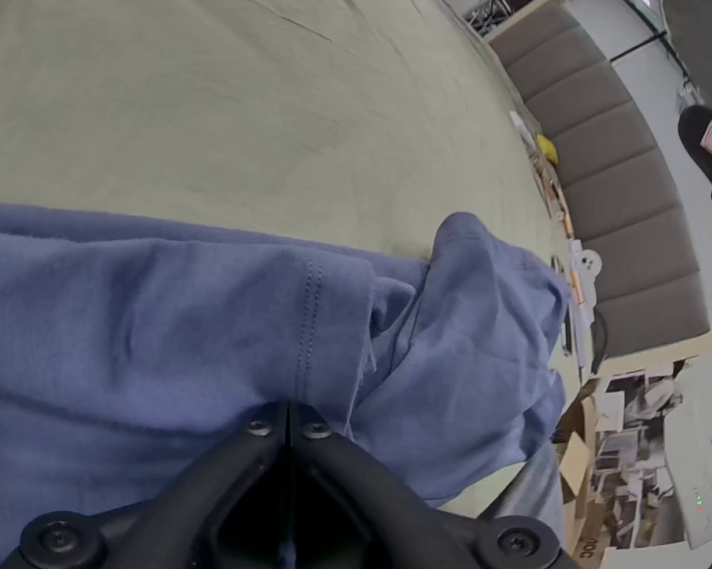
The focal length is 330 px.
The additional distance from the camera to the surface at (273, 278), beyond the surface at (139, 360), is 0.8 inches.
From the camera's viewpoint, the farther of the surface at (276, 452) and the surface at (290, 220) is the surface at (290, 220).
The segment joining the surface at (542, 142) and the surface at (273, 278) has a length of 36.2 inches.
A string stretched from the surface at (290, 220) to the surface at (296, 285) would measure 2.0 inches.
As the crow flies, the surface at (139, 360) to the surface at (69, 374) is 0.9 inches.
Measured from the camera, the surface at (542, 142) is 29.4 inches away.
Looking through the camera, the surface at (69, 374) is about 2.6 inches away.
